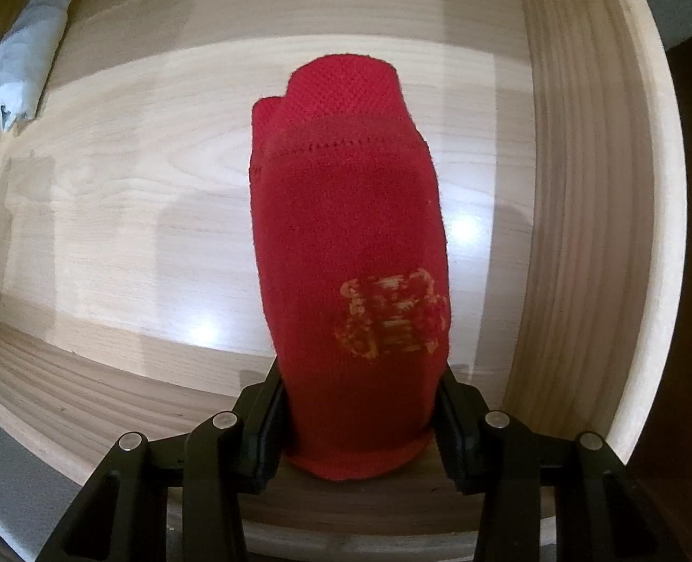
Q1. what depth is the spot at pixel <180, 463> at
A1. Approximately 0.067 m

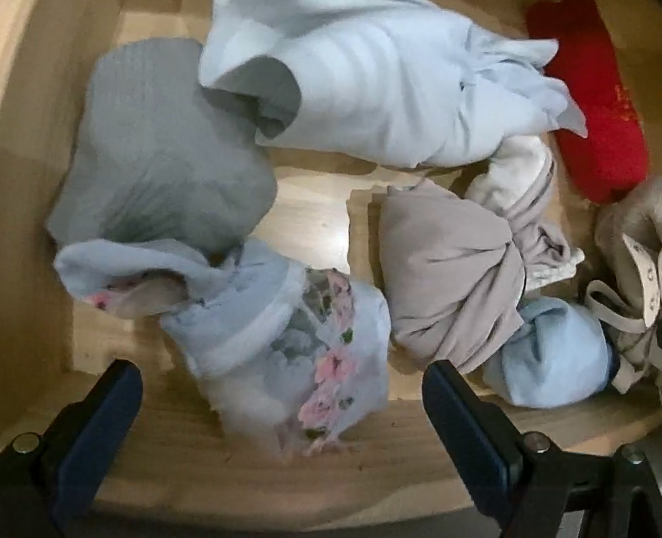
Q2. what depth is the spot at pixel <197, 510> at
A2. Approximately 0.094 m

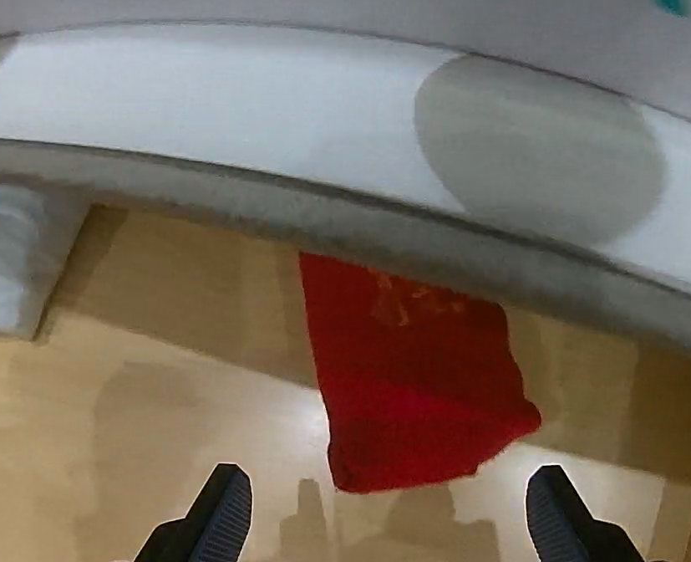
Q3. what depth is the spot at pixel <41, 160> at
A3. Approximately 0.075 m

